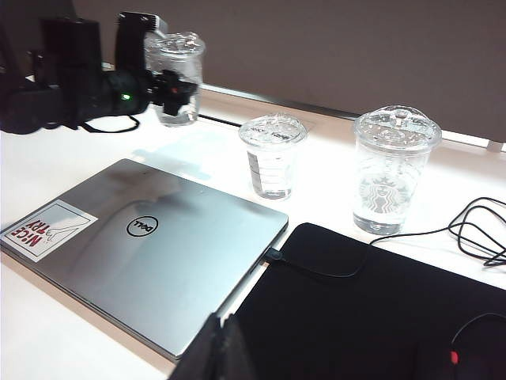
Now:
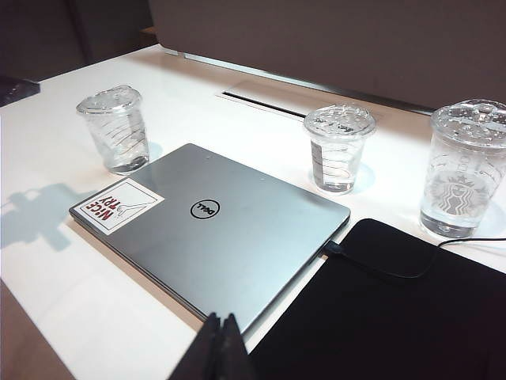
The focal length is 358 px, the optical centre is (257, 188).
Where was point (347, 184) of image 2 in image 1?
[285, 191]
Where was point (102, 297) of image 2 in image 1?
[32, 329]
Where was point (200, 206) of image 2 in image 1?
[137, 223]
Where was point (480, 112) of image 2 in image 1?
[396, 118]
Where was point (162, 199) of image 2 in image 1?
[95, 219]
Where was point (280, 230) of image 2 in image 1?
[220, 242]
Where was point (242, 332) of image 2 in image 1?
[183, 351]
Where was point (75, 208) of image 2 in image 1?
[0, 236]
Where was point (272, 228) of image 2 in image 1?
[212, 240]
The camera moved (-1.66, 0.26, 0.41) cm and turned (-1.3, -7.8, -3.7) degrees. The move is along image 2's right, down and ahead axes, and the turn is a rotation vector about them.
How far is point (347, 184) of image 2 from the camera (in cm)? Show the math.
Match in image 1: (285, 191)
Lens distortion: small
With the camera's turn undone = (285, 191) rotated by (1.3, 7.8, 3.7) degrees = (335, 186)
Parallax in x = 335 − 347 = -12 px
Pixels from centre = 335 − 257 = 78 px
Depth = (focal length × move right − pixels from centre × move ahead) ÷ parallax = (358 × (-1.66) − 78 × 0.41) ÷ (-12) = (-594.28 − 31.98) ÷ (-12) = -626.26 ÷ (-12) = 52.2 cm
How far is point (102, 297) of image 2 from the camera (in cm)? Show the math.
Match in image 1: (32, 329)
Lens distortion: small
With the camera's turn undone = (32, 329) rotated by (1.3, 7.8, 3.7) degrees = (89, 298)
Parallax in x = 89 − 102 = -13 px
Pixels from centre = 89 − 257 = -168 px
Depth = (focal length × move right − pixels from centre × move ahead) ÷ parallax = (358 × (-1.66) − (-168) × 0.41) ÷ (-13) = (-594.28 − (-68.88)) ÷ (-13) = -525.4 ÷ (-13) = 40.4 cm
